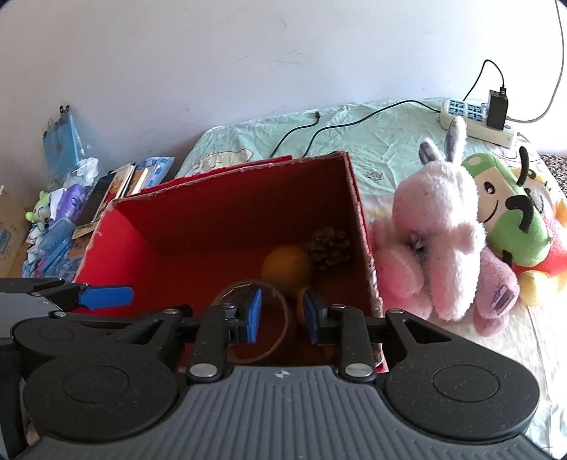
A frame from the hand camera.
(1) Depth reading at the spot at column 255, row 185?
Solution: 269 millimeters
(2) Is it more than 600 millimeters from the camera to the spot at column 329, row 219?
Solution: No
(3) Guess how far the spot at column 279, row 45 is from the lens.
Solution: 467 millimeters
(4) How far does the camera sit from the spot at column 419, row 93?
Solution: 499 millimeters
(5) the spot at column 185, row 291 or the spot at column 207, row 178 nearer to camera
Solution: The spot at column 207, row 178
(6) Depth of the spot at column 95, row 131 from the viewer?
Solution: 663 millimeters
